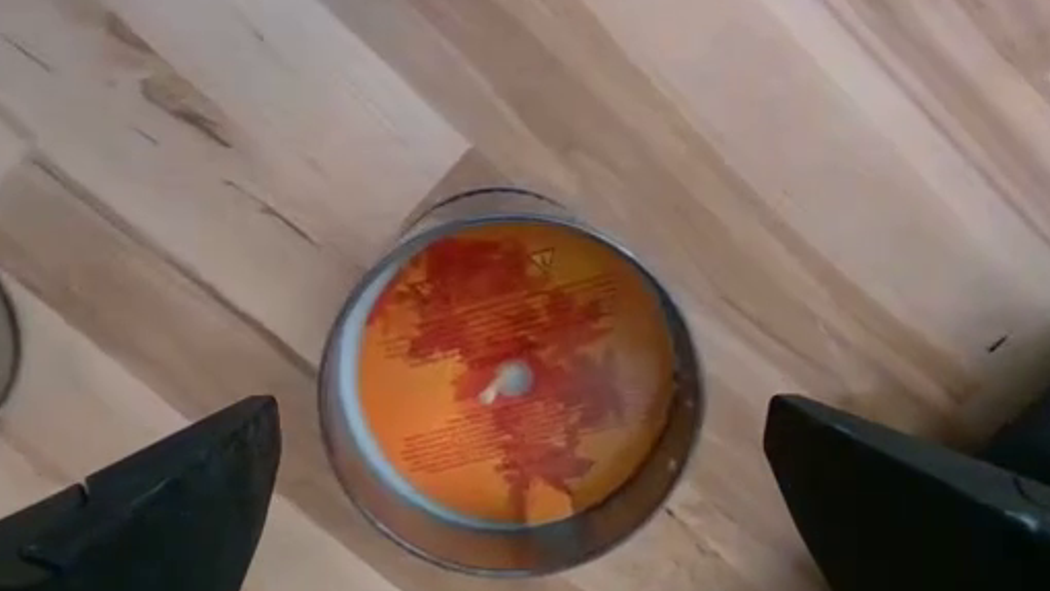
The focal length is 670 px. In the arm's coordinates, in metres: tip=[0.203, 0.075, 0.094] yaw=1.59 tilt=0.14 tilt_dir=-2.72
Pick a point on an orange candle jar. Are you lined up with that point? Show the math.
Orange candle jar: pixel (509, 388)
Where the gripper would land: (534, 351)
Gap right in the picture ≈ -0.006 m
Gap up in the picture ≈ -0.009 m
Picture right, in the arm's axes = (cos(yaw), sin(yaw)) = (cos(1.59), sin(1.59)) = (-0.019, 1.000)
Picture up, in the arm's axes = (-sin(yaw), cos(yaw)) = (-1.000, -0.019)
Move = gap right × picture right + gap up × picture up = -0.006 × (-0.019, 1.000) + (-0.009) × (-1.000, -0.019) = (0.009, -0.006) m
Target = tip + move = (0.203, 0.075) + (0.009, -0.006) = (0.212, 0.069) m
Distance to move = √(0.009² + (-0.006)²) = 0.011 m
Lined up (within 0.02 m)? 0.011 < 0.02, so yes
